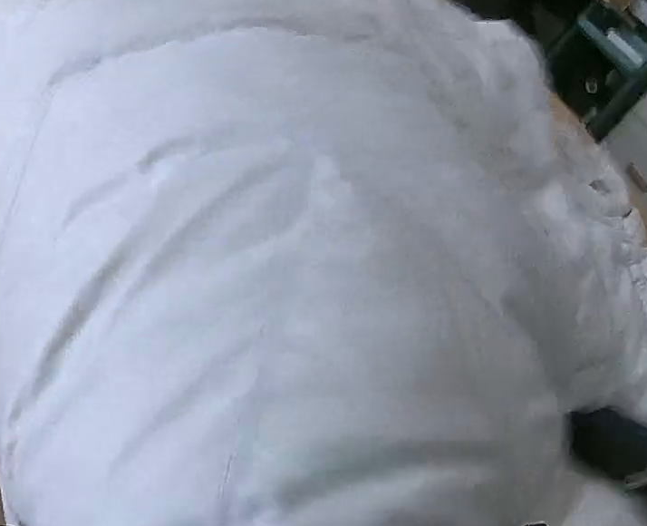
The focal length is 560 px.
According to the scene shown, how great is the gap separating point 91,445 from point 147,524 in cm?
1.8

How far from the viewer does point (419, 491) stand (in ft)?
0.27

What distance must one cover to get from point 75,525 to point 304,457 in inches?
1.71

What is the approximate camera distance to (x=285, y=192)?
0.11m

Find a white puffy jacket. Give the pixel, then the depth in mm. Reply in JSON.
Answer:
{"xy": [265, 322], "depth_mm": 92}

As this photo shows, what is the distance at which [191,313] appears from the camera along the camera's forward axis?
0.09m

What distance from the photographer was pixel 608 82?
59.71 inches

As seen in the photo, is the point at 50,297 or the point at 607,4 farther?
the point at 607,4

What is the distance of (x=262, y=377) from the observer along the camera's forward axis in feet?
0.28

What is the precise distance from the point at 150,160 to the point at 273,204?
28mm

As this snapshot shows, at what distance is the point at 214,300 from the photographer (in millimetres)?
94

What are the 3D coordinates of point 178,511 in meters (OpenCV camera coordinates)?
(-0.022, 0.037, 0.076)

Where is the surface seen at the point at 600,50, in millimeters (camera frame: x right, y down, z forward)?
(868, -703, 1509)

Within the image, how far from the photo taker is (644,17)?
1604 mm

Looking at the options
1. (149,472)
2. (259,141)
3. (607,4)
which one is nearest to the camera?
(149,472)

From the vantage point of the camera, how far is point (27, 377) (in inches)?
3.81

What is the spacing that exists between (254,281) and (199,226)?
0.01 meters

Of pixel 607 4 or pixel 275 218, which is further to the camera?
pixel 607 4
